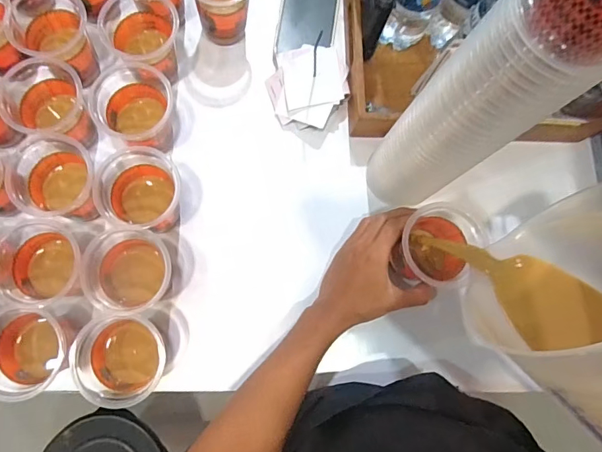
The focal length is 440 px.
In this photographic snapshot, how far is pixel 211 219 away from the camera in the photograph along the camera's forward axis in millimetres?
557

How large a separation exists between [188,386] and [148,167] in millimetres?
266

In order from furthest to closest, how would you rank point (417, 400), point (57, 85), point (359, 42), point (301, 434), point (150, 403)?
point (150, 403) > point (359, 42) > point (57, 85) > point (417, 400) > point (301, 434)

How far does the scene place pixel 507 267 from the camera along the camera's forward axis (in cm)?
45.2

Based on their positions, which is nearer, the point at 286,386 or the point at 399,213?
the point at 286,386

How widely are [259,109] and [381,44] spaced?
0.634ft

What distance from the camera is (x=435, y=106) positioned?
0.41 m

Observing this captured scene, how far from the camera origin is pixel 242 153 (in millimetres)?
582

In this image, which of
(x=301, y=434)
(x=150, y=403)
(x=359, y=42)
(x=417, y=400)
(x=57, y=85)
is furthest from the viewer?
(x=150, y=403)

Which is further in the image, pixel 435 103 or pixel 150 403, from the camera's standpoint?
pixel 150 403

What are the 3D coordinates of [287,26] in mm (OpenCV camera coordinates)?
(-20, -282, 620)

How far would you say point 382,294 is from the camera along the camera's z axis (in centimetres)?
49.9

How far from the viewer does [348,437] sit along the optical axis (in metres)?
0.40

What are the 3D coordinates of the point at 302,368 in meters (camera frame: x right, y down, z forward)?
(0.001, 0.145, 0.447)

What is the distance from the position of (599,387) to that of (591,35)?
0.23m

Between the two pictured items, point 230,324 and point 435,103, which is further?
point 230,324

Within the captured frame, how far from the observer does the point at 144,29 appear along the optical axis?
541 millimetres

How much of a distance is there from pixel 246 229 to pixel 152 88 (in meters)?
0.21

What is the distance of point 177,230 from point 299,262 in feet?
0.53

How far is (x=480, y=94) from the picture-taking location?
0.39 meters

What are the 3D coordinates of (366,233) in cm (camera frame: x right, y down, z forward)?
(7.7, 0.9, 53.3)

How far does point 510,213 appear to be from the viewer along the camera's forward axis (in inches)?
23.71

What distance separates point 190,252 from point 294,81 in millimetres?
263
